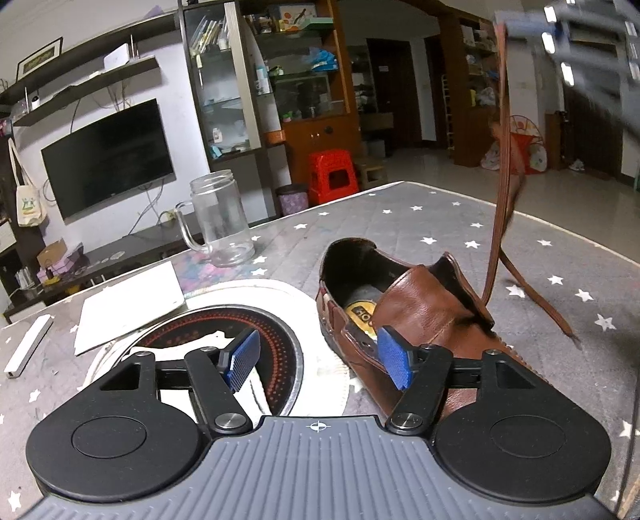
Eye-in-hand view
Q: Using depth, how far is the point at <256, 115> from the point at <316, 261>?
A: 1.69m.
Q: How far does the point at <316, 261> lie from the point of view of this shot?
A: 0.42m.
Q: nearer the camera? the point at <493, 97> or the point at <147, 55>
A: The point at <147, 55>.
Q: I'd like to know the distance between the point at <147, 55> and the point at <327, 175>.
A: 1.71m.
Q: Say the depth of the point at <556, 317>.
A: 0.23m.
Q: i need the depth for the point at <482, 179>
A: 2.82m.
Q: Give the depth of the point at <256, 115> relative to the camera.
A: 1.75m.
